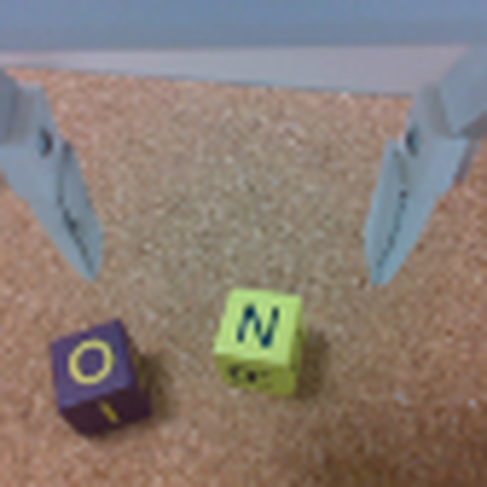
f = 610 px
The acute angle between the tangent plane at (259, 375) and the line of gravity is 2°.
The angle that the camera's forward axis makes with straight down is 37°.
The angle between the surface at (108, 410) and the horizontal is 88°.
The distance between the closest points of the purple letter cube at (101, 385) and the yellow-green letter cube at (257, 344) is 1.4 inches.
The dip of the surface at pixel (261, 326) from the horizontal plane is 2°.
